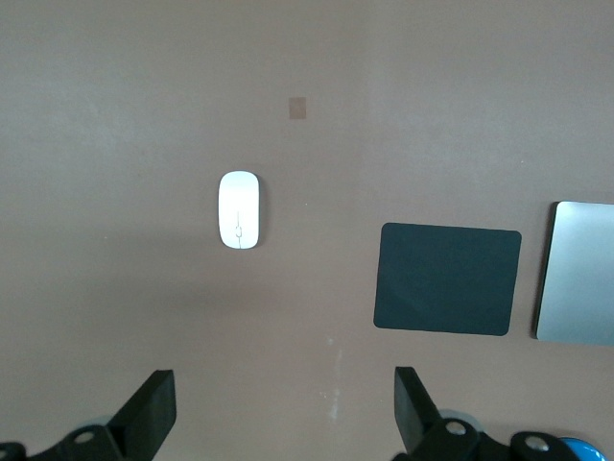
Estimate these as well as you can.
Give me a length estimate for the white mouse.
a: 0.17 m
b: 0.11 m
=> b
